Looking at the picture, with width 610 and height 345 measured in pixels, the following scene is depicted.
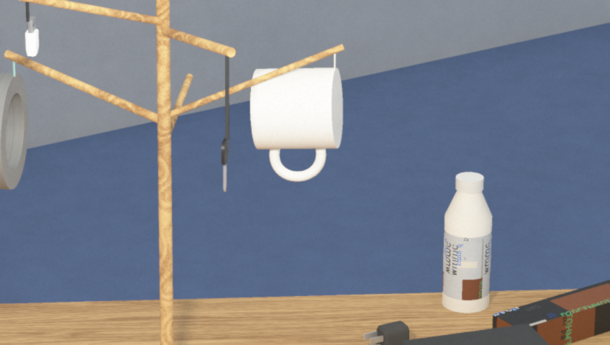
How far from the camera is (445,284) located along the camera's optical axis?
2828 millimetres

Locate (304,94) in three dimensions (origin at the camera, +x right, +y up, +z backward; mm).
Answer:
(0, 75, -2475)

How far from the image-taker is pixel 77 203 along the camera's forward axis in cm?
478.1

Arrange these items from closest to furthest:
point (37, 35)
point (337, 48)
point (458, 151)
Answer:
point (37, 35)
point (337, 48)
point (458, 151)

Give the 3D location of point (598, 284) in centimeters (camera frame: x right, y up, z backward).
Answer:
(31.8, -12.1, -281.0)

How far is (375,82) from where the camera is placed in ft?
17.804

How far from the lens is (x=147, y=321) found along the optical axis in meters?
2.797

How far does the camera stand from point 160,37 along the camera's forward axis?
244.2cm

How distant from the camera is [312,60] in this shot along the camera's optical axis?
2482 millimetres

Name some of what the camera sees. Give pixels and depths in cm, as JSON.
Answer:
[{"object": "bottle", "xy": [467, 247], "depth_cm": 279.7}, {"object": "key", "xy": [224, 159], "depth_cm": 235.6}]

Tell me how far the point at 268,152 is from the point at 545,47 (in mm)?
885

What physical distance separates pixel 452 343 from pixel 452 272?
252 millimetres

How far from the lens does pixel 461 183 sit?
2785 mm

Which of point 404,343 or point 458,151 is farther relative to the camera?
point 458,151

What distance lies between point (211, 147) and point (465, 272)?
2.285 metres

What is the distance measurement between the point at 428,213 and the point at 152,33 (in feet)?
2.421

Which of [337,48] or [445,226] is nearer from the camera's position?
[337,48]

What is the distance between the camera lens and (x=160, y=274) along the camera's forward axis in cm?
253.2
